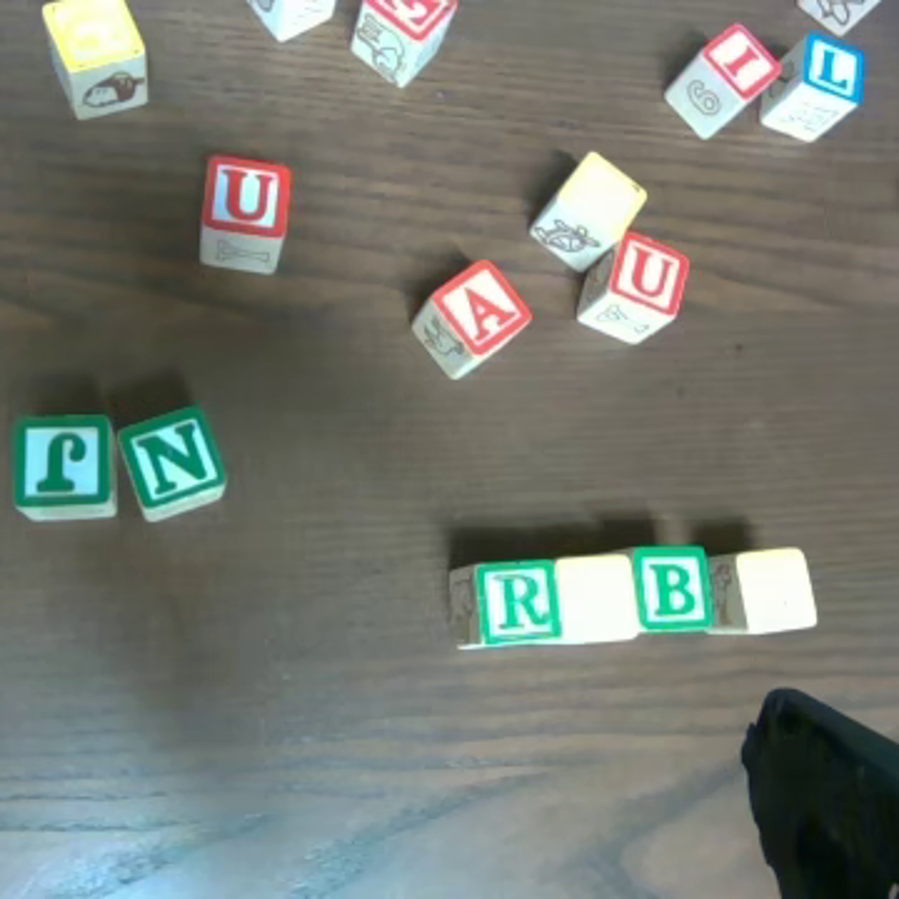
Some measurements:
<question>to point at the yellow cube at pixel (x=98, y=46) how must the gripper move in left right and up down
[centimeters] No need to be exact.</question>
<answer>9 cm left; 8 cm up.</answer>
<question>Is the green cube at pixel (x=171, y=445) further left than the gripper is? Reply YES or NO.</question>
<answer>YES.</answer>
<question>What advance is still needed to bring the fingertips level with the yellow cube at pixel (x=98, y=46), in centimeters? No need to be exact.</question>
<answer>About 26 cm.</answer>
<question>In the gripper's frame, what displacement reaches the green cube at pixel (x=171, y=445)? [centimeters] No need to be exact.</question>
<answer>6 cm left; 4 cm down; 17 cm forward.</answer>
